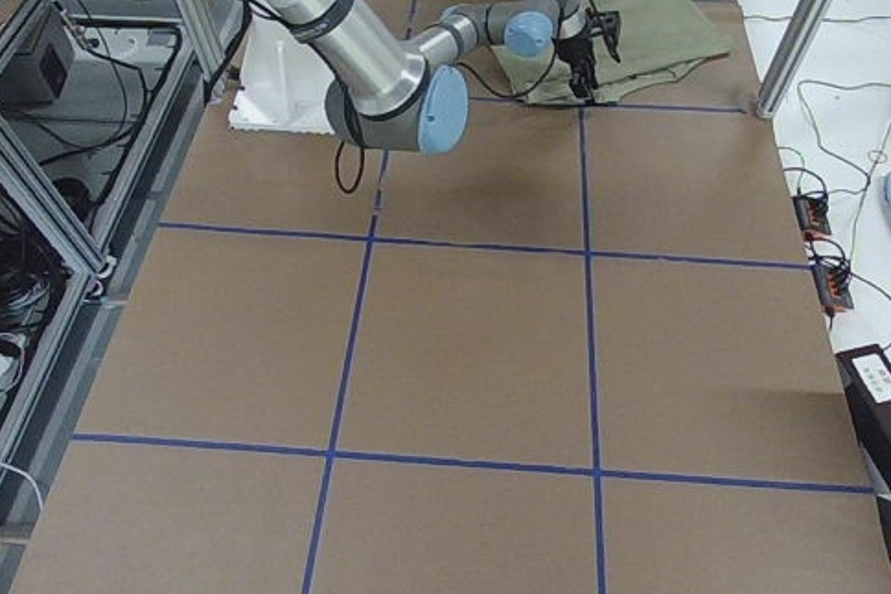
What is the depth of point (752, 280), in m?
1.210
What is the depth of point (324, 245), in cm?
125.0
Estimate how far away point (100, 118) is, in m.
2.480
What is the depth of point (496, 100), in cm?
146.4
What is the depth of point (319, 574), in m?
0.931
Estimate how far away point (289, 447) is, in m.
1.029
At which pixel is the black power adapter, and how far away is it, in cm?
(869, 376), 114.2 cm
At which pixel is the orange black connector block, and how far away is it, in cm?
(810, 208), 138.1 cm
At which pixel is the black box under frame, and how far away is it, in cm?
(39, 78), 244.3 cm
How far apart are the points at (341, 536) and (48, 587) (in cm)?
39.4
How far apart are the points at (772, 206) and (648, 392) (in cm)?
48.6
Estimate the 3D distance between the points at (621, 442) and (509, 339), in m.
0.242
